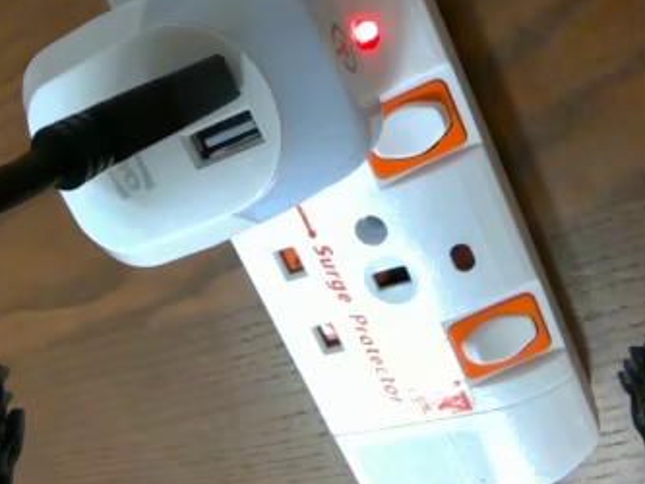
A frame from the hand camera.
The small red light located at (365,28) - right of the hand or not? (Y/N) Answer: Y
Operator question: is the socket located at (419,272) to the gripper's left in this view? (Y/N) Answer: N
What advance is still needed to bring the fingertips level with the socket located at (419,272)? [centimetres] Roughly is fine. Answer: 5 cm
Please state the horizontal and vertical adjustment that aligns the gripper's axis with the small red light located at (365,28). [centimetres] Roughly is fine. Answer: right by 1 cm, up by 4 cm
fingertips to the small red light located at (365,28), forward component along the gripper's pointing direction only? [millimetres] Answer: 61 mm
